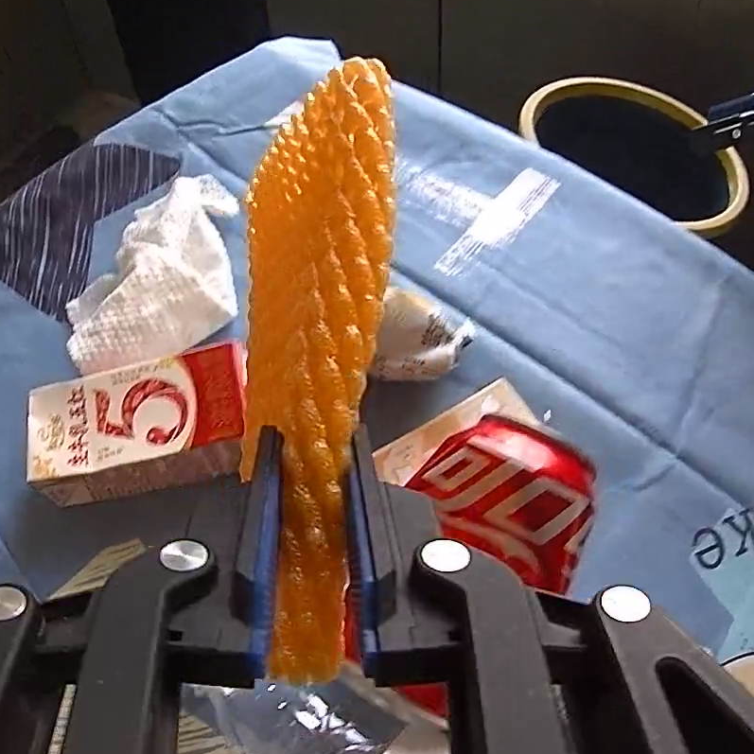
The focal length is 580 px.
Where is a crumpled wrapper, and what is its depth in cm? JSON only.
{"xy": [420, 337], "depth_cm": 26.5}
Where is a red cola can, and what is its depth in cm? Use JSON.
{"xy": [505, 507], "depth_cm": 18.3}
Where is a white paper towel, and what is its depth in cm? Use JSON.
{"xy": [165, 280], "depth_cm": 30.4}
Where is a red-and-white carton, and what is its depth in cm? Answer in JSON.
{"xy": [136, 422], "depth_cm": 25.6}
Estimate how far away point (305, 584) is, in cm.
10.4
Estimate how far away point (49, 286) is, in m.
0.362
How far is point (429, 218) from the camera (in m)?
0.364
